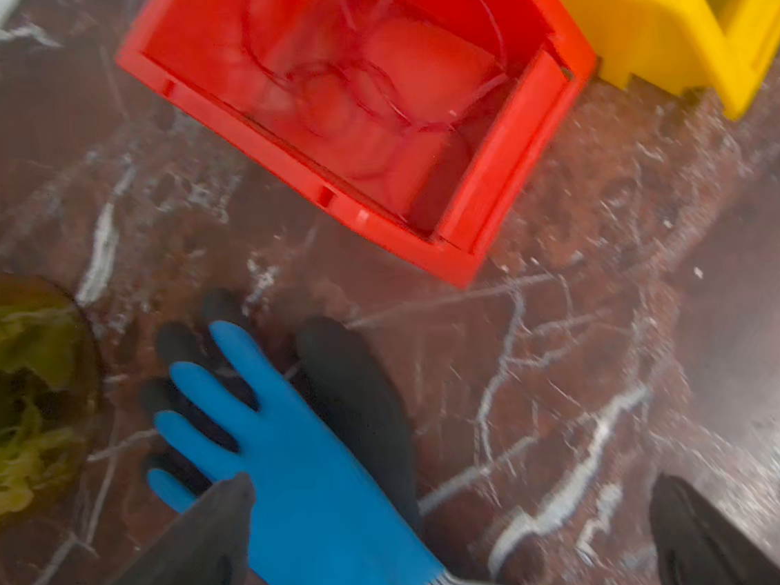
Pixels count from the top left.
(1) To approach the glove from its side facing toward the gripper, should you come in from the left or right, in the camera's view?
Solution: Right
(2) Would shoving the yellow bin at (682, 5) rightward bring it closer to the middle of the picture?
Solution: No
